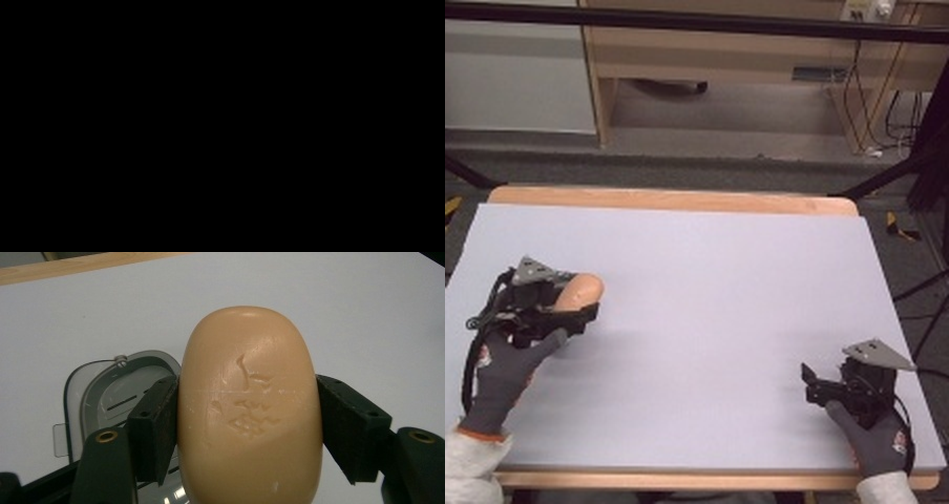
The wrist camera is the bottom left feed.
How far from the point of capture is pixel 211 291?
12.27 inches

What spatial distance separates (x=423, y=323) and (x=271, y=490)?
0.383 meters

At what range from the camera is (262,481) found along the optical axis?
0.072 m

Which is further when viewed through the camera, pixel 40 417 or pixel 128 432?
pixel 40 417

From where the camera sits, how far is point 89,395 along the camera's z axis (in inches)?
6.82

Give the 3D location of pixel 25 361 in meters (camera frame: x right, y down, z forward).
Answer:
(-0.196, -0.016, 0.224)

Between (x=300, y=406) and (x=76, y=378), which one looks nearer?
(x=300, y=406)

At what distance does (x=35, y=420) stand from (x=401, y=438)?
0.250m

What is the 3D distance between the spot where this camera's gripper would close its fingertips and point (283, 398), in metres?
0.036

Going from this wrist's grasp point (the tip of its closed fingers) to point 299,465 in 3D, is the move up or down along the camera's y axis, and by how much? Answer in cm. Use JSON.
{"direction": "down", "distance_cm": 2.2}

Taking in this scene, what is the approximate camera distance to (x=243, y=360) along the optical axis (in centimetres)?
8.3

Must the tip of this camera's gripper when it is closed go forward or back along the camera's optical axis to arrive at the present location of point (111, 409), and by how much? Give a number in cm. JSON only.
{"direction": "forward", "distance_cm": 6.5}

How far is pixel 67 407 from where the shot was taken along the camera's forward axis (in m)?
0.165

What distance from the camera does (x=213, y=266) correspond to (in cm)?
34.5

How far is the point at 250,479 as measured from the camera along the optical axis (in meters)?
0.072

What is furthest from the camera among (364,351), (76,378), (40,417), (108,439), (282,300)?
(282,300)

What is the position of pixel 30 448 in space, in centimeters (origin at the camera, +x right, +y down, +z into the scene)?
(-15.5, 5.7, 18.2)

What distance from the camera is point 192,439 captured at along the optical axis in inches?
3.08

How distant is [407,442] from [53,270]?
41.1 cm

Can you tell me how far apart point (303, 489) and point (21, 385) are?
25.5cm

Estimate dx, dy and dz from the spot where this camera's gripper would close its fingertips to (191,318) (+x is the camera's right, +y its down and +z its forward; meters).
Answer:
(-0.048, -0.081, 0.166)

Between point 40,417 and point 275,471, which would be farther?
point 40,417

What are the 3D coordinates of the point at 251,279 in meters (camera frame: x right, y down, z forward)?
(0.042, -0.145, 0.336)

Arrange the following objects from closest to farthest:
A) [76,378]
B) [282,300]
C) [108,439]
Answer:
1. [108,439]
2. [76,378]
3. [282,300]

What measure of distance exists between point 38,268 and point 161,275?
6.50 inches

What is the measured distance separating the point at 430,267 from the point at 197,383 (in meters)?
0.546

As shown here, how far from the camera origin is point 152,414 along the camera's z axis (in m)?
0.069
